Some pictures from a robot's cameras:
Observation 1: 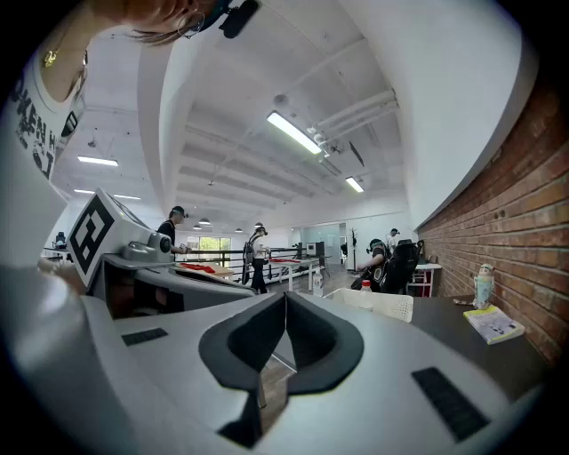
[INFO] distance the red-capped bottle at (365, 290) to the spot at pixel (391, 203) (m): 5.1
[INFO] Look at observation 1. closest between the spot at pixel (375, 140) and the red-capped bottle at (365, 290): red-capped bottle at (365, 290)
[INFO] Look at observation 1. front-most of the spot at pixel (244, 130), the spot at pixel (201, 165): spot at pixel (244, 130)
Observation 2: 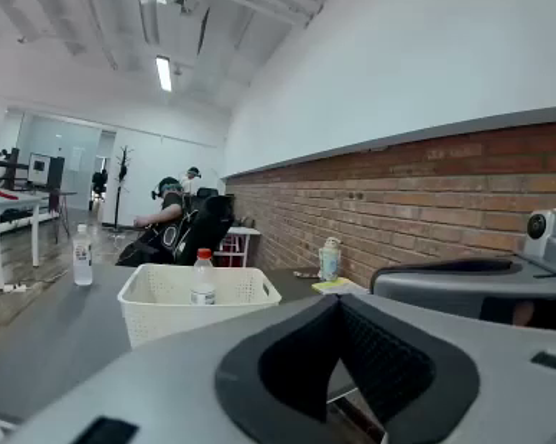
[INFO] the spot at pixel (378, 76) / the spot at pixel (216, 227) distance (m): 1.5
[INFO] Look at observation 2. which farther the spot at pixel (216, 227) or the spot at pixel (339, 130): spot at pixel (216, 227)
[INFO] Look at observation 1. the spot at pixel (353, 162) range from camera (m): 2.5
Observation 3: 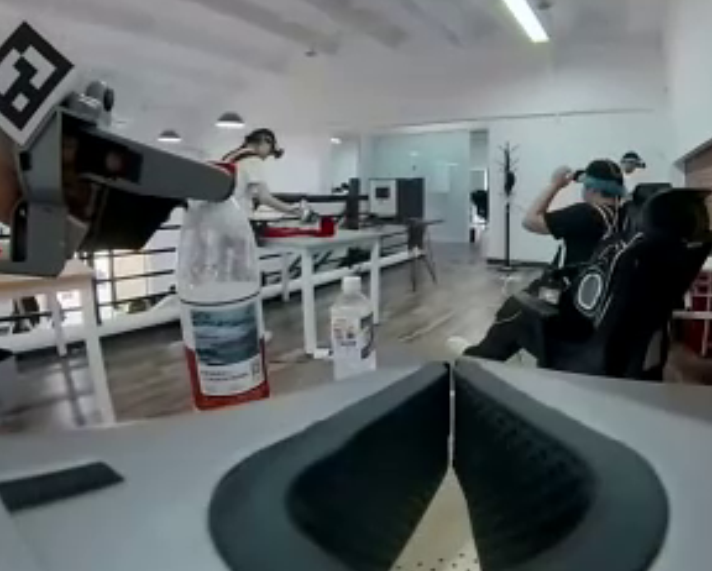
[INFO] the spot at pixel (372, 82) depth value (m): 5.3
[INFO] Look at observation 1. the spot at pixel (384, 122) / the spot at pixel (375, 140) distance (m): 0.5
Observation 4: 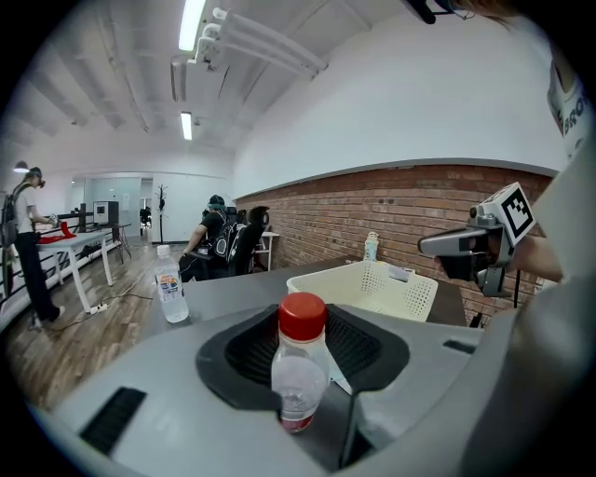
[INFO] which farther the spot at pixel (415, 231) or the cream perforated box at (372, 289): spot at pixel (415, 231)
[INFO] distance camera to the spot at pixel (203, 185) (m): 3.7
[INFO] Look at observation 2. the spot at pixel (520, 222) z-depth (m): 0.4
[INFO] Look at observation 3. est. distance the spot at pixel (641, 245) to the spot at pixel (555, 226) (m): 0.5
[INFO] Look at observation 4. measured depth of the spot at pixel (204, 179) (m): 3.7
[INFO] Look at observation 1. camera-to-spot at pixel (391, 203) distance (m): 4.1
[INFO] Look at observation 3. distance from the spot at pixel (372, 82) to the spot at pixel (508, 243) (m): 3.3
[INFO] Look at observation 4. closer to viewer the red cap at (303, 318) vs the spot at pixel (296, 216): red cap at (303, 318)
